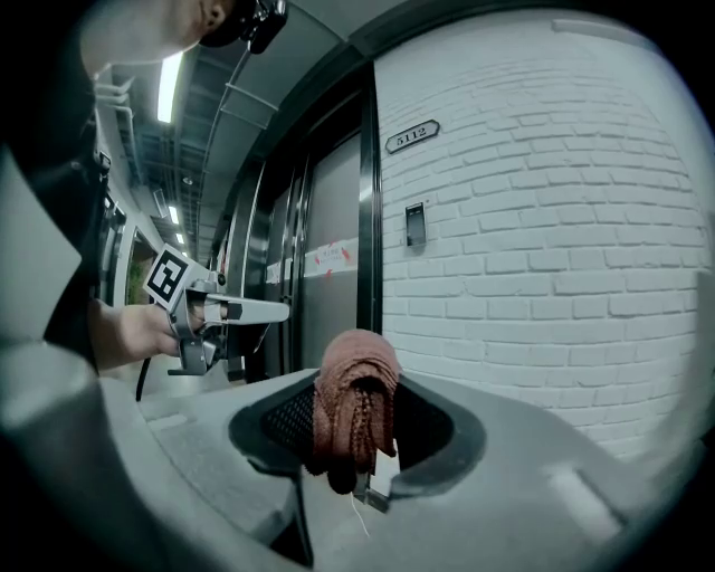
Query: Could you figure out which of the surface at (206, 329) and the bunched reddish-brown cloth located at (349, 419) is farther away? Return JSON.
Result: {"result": "surface at (206, 329)"}
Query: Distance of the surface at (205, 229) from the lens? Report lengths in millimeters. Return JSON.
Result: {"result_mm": 3430}
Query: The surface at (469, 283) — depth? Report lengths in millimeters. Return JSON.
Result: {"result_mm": 454}
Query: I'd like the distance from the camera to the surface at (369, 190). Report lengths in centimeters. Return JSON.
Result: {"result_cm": 68.0}
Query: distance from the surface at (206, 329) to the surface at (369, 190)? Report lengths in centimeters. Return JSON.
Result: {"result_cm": 73.7}
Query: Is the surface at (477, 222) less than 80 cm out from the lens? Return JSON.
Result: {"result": true}
